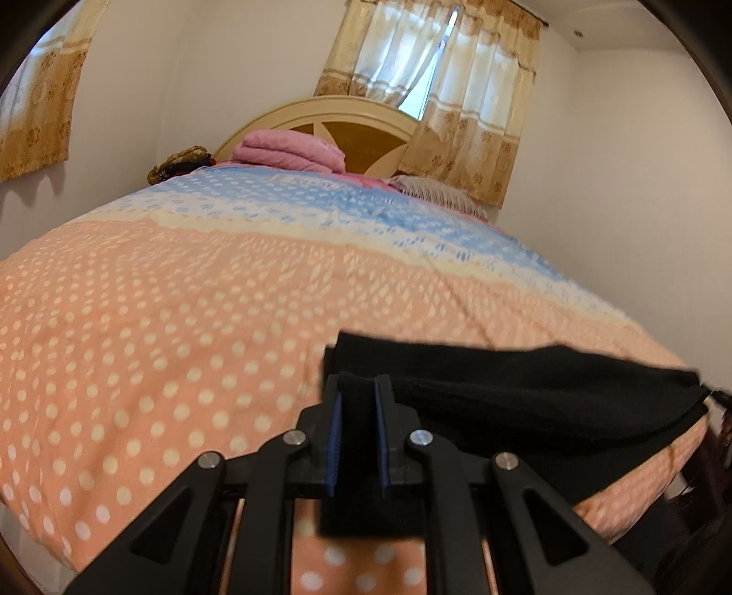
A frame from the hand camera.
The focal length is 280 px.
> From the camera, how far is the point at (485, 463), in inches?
2.7 inches
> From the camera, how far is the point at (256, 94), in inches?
51.9 inches
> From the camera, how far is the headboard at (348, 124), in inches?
57.9 inches
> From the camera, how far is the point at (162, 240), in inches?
11.5 inches
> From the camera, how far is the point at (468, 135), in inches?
59.1 inches
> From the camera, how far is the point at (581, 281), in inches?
57.4 inches
